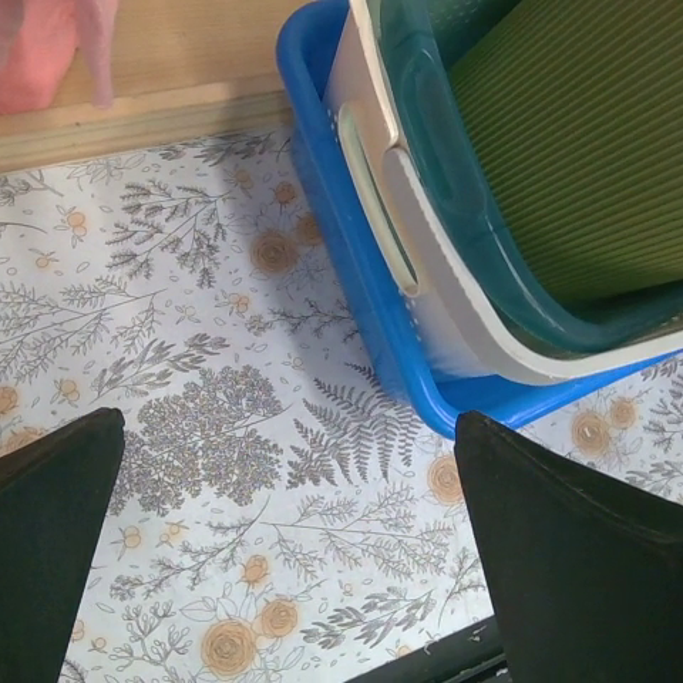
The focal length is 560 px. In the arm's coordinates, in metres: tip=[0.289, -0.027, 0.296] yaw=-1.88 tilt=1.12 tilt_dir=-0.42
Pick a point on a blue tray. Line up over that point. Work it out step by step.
Blue tray: at (310, 36)
Going straight down, the gripper lands at: (208, 458)
Offset right in the picture ≈ 0.045 m
Offset up in the picture ≈ 0.266 m
Picture right, in the arm's axes = (cos(yaw), sin(yaw)) = (cos(-1.88), sin(-1.88)) = (-0.304, -0.953)
Picture up, in the arm's axes = (-sin(yaw), cos(yaw)) = (0.953, -0.304)
Move = offset right × picture right + offset up × picture up = 0.045 × (-0.304, -0.953) + 0.266 × (0.953, -0.304) = (0.240, -0.124) m
Target = tip + move = (0.289, -0.027) + (0.240, -0.124) = (0.529, -0.151) m
Distance to move = √(0.240² + (-0.124)²) = 0.270 m
Lined up to begin with (within 0.02 m)? 0.270 ≥ 0.02, so no
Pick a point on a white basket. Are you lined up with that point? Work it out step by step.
White basket: at (468, 342)
Going straight down, the gripper lands at: (208, 458)
Offset right in the picture ≈ 0.112 m
Offset up in the picture ≈ 0.050 m
Picture right, in the arm's axes = (cos(yaw), sin(yaw)) = (cos(-1.88), sin(-1.88)) = (-0.304, -0.953)
Picture up, in the arm's axes = (-sin(yaw), cos(yaw)) = (0.953, -0.304)
Move = offset right × picture right + offset up × picture up = 0.112 × (-0.304, -0.953) + 0.050 × (0.953, -0.304) = (0.014, -0.122) m
Target = tip + move = (0.289, -0.027) + (0.014, -0.122) = (0.303, -0.149) m
Distance to move = √(0.014² + (-0.122)²) = 0.123 m
Lined up (within 0.02 m)? 0.123 ≥ 0.02, so no
